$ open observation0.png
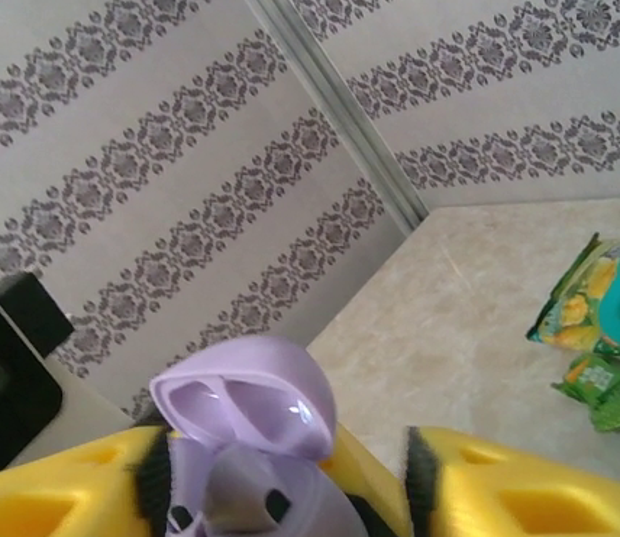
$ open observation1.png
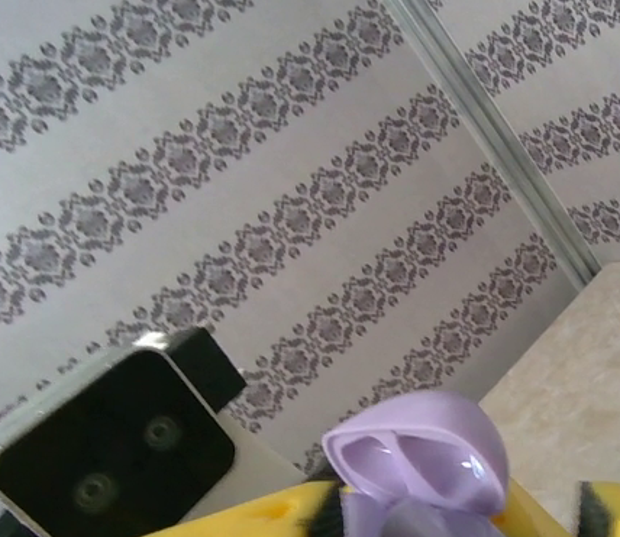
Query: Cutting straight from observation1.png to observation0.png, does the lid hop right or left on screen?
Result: left
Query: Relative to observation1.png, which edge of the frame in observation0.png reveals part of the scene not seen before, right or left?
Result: right
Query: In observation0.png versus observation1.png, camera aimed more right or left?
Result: right
